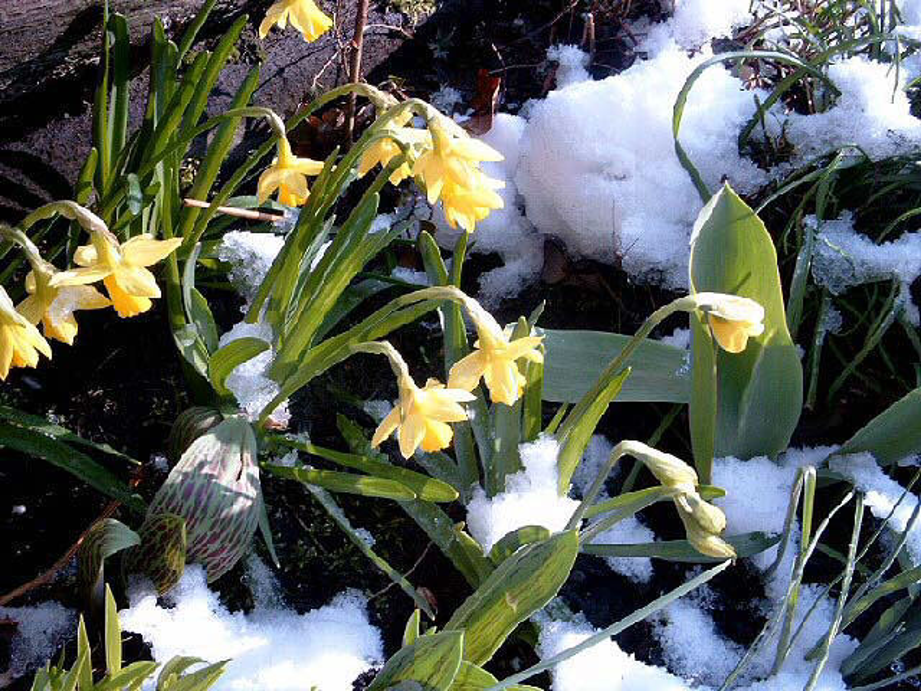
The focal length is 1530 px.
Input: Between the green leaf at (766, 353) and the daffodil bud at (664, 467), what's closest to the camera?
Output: The daffodil bud
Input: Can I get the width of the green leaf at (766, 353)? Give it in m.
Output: 0.052 m
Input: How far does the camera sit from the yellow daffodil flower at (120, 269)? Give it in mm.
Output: 679 mm
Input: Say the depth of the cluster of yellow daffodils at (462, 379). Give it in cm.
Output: 69.3 cm
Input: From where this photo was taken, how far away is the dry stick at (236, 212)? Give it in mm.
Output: 893 mm
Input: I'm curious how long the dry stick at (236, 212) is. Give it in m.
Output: 0.060 m
